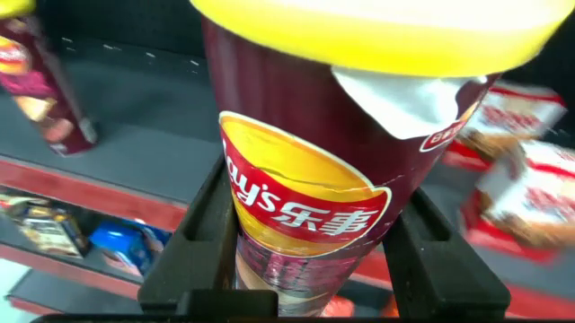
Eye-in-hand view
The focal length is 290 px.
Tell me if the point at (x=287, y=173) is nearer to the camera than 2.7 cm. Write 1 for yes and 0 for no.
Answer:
0
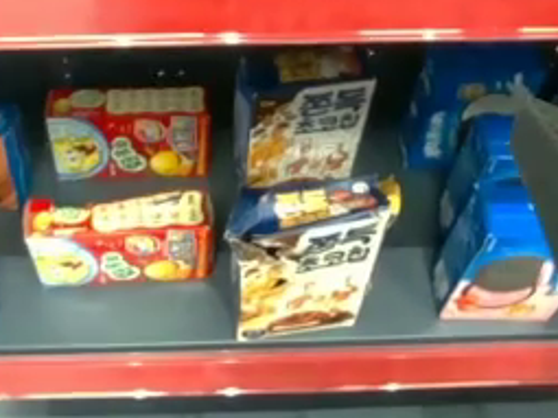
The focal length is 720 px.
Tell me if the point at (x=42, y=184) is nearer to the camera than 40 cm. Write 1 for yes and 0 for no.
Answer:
0
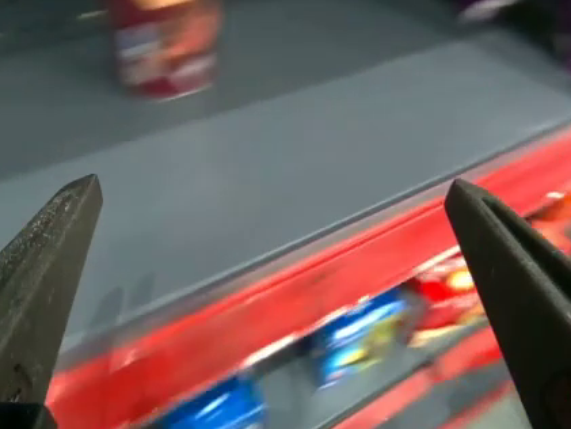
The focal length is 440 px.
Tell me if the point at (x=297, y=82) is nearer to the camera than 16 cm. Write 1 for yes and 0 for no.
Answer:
0
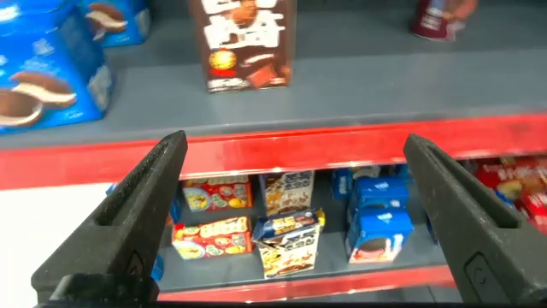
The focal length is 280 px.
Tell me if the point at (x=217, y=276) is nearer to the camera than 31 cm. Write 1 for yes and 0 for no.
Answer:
0
